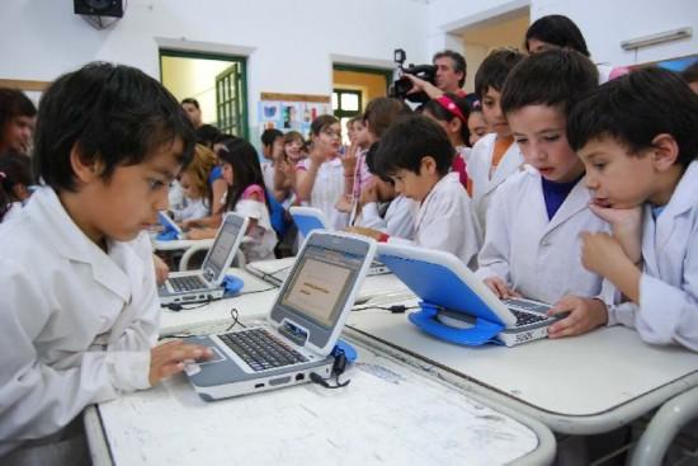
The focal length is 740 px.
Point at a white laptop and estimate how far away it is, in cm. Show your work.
Location: (289, 324)
Edges: (207, 400), (372, 240)
Span in the image = sqrt((372 - 207)^2 + (400 - 240)^2) = 230 px
True span: about 34.2 cm
Distance = focal length * true span / span in the image = 740 * 34.2 / 230 = 110.0 cm
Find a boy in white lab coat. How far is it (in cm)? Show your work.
Location: (546, 197)
Edges: (543, 52), (551, 337)
Span in the image = sqrt((551 - 543)^2 + (337 - 52)^2) = 285 px
True span: about 52.5 cm
Distance = focal length * true span / span in the image = 740 * 52.5 / 285 = 136.3 cm
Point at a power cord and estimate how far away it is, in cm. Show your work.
Location: (386, 309)
Edges: (352, 309), (418, 306)
Span in the image = sqrt((418 - 352)^2 + (309 - 306)^2) = 66 px
True span: about 12.4 cm
Distance = focal length * true span / span in the image = 740 * 12.4 / 66 = 139.0 cm
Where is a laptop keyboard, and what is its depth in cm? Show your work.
Location: (262, 349)
Edges: (218, 335), (306, 361)
Span in the image = sqrt((306 - 218)^2 + (361 - 335)^2) = 92 px
True span: about 13.7 cm
Distance = focal length * true span / span in the image = 740 * 13.7 / 92 = 110.2 cm
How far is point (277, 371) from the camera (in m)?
1.030
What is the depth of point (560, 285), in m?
1.378
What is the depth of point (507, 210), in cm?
146.7
